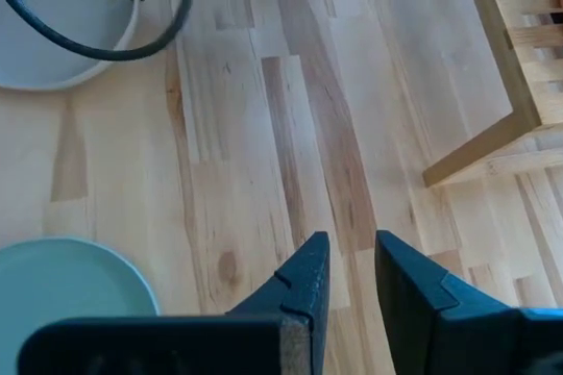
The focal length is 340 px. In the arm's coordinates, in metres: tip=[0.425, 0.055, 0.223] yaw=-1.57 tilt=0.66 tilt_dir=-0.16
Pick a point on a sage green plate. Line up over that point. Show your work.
Sage green plate: at (55, 279)
Spot straight below the gripper: (304, 274)
Error right in the image: about -0.219 m
Error up in the image: about -0.009 m
Image right, in the arm's axes = (cos(yaw), sin(yaw)) = (cos(-1.57), sin(-1.57)) = (0.001, -1.000)
Image up, in the arm's axes = (-sin(yaw), cos(yaw)) = (1.000, 0.001)
Move = error right * image right + error up * image up = -0.219 * (0.001, -1.000) + (-0.009) * (1.000, 0.001) = (-0.009, 0.219) m
Target = tip + move = (0.425, 0.055) + (-0.009, 0.219) = (0.416, 0.274) m
Length of the move = sqrt((-0.009)^2 + 0.219^2) = 0.219 m
Lined up before the move (within 0.02 m)? 0.219 >= 0.02, so no
